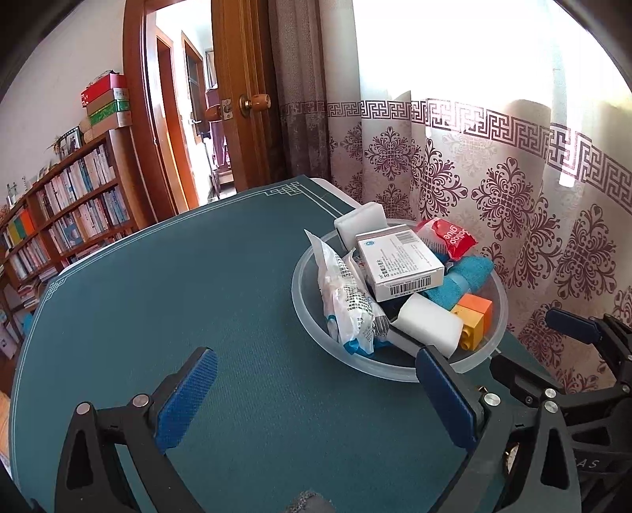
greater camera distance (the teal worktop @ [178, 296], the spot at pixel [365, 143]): the spot at pixel [365, 143]
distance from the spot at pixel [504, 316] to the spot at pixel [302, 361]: 19.4 centimetres
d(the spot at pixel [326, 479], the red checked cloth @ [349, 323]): not in frame
